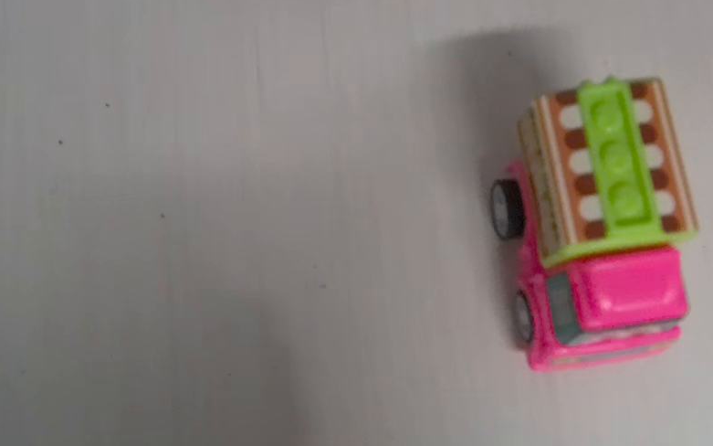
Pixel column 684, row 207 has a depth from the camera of 0.114 meters.
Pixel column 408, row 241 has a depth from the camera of 0.144 meters.
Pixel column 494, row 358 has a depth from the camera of 0.138 meters.
